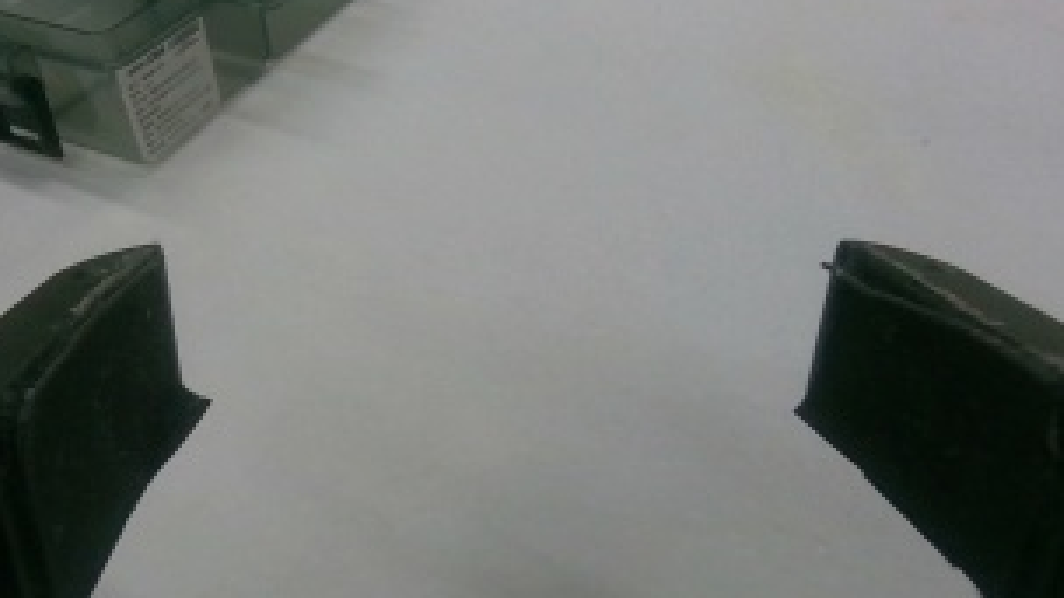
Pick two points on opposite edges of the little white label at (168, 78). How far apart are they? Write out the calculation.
Physical size ≈ 2.7 cm
Opposite edges: (158, 48), (187, 134)
Size in the image = √((187 - 158)² + (134 - 48)²) = 91 px
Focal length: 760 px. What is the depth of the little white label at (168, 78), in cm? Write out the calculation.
Depth = focal length × physical size / size in the image = 760 × 2.7 / 91 = 22.5 cm
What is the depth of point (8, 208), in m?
0.210
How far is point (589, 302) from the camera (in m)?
0.180
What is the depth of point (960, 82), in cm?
24.1
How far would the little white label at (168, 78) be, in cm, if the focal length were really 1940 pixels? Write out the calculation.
Depth = focal length × physical size / size in the image = 1940 × 2.7 / 91 = 57.6 cm
